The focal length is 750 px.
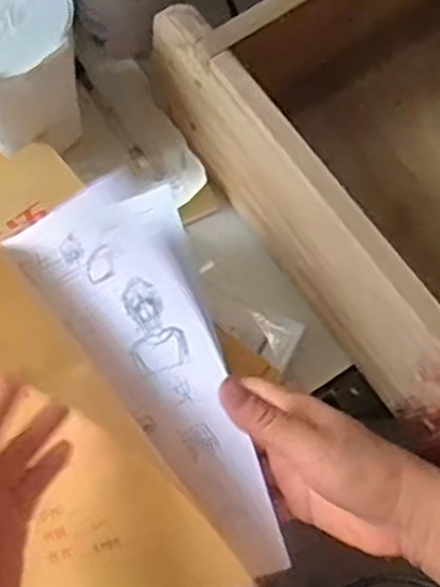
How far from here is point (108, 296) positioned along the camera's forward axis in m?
0.48

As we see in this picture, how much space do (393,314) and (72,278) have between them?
0.656 ft

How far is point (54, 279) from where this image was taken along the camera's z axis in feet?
1.59

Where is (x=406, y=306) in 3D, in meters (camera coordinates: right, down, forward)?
(0.105, 0.008, 0.454)

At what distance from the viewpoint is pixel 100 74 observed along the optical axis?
60.7 cm

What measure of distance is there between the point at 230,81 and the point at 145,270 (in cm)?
13.0

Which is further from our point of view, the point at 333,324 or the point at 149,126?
the point at 149,126

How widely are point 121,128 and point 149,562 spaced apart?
34.0 centimetres

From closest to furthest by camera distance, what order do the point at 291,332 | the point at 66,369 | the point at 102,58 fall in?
the point at 66,369
the point at 291,332
the point at 102,58

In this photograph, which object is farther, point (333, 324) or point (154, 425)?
point (333, 324)

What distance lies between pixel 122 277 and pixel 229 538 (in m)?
0.17

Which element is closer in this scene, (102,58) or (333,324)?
(333,324)

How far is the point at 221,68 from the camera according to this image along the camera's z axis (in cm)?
48.5

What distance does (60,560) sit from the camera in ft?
1.46

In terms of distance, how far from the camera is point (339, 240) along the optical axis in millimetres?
476

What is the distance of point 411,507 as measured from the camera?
0.38 metres

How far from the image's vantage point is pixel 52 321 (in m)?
0.46

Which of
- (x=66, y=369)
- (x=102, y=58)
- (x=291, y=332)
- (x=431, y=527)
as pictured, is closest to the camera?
(x=431, y=527)

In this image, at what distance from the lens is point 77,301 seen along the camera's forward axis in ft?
1.58

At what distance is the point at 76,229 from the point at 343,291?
0.585 feet

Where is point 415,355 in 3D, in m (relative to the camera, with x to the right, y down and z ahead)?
(0.116, 0.038, 0.474)

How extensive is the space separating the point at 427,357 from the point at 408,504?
0.347 ft

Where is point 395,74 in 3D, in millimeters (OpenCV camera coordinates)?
(131, -167, 613)
